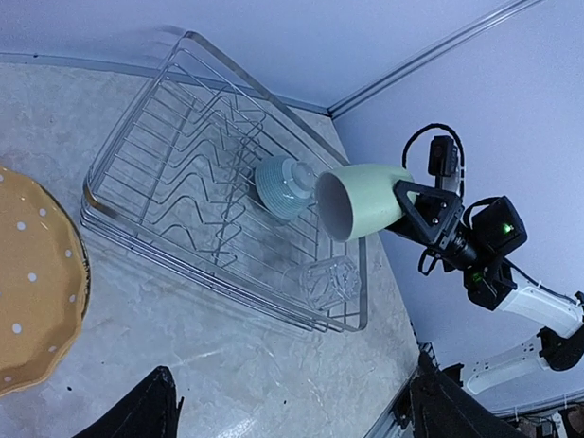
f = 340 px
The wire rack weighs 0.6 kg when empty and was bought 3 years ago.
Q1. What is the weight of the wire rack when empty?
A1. 0.6 kg

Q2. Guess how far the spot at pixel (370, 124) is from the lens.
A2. Around 36.1 in.

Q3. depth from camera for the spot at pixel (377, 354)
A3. Around 25.5 in.

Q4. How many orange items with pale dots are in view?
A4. one

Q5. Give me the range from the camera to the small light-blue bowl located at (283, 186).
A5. Around 19.8 in.

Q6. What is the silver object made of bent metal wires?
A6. a dish rack

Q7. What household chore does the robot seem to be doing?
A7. loading or unloading a dish rack

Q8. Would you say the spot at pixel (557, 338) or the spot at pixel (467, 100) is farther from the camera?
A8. The spot at pixel (467, 100).

